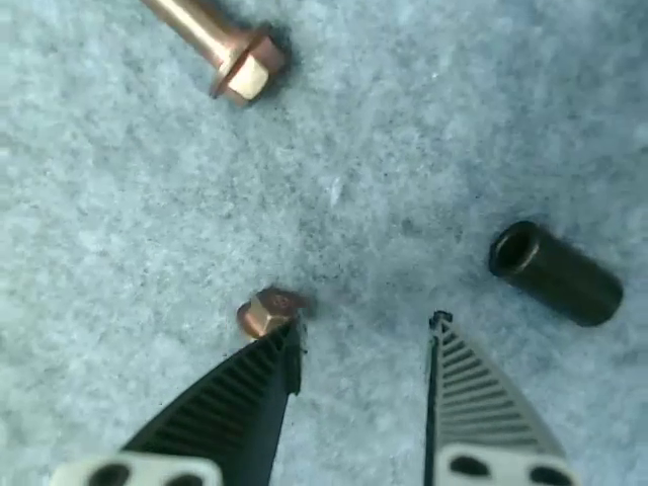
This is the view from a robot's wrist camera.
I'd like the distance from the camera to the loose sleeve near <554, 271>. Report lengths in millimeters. Maybe 126 mm.
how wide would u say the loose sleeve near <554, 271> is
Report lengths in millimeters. Roughly 18 mm.
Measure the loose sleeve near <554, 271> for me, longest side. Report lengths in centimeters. It comes to about 4.0 cm.
